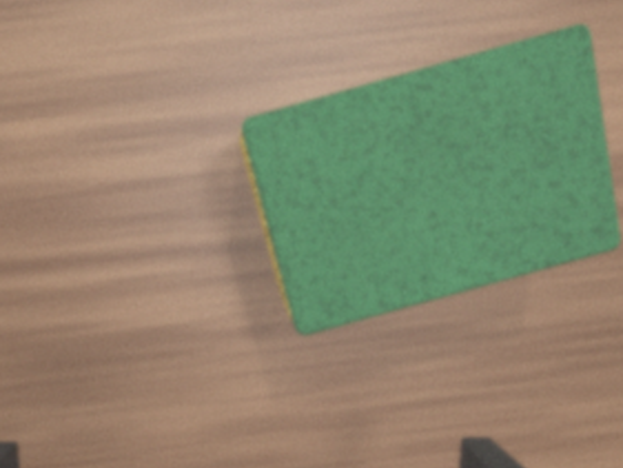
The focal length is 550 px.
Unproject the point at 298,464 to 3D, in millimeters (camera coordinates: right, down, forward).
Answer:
(-5, 79, 184)

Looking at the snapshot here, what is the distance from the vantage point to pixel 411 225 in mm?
140

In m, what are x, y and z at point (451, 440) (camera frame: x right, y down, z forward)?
(0.048, 0.072, 0.191)

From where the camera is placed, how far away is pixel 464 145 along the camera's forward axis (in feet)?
0.459

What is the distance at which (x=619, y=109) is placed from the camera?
0.189 meters

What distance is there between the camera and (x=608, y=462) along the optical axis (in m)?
0.200

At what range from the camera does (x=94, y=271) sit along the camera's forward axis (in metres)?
0.169

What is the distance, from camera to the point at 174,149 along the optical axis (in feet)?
0.555

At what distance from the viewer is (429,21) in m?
0.177

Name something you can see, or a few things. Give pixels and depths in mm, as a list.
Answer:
- sponge (435,180): 140 mm

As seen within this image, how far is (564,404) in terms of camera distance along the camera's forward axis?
0.196m
